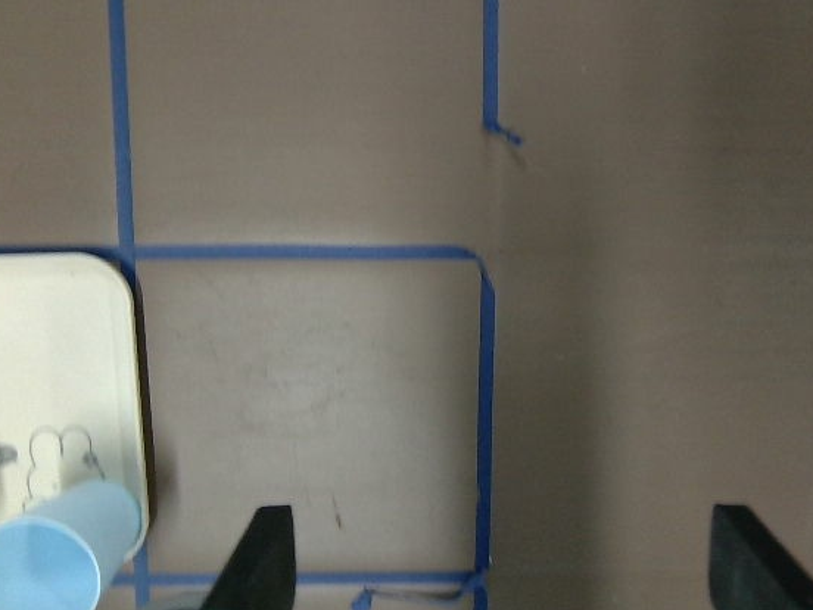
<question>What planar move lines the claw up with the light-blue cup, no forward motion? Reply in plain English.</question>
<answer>26.5 centimeters to the left and 14.8 centimeters down to line up with the light-blue cup.</answer>
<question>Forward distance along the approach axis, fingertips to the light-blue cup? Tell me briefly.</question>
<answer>About 24.4 centimeters, forward only.</answer>
